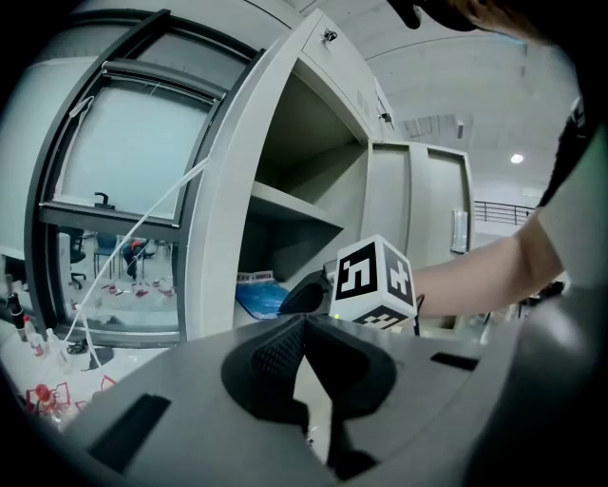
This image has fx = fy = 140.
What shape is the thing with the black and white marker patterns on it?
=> It's a cube with marker patterns on its faces.
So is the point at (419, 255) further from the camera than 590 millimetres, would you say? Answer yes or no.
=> no
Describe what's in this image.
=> A fisheye wrist view shows black gripper fingers in front of an open pale cabinet with a blue item inside, a window on the left and a person's arm on the right.
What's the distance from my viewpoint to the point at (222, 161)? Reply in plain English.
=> 103 millimetres, roughly.
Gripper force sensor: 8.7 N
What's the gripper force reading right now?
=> 8.7 N
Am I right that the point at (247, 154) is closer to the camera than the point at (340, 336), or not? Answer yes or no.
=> no
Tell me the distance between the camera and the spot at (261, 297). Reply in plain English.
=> 294 millimetres from the camera.
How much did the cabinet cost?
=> Can't tell from the photo.
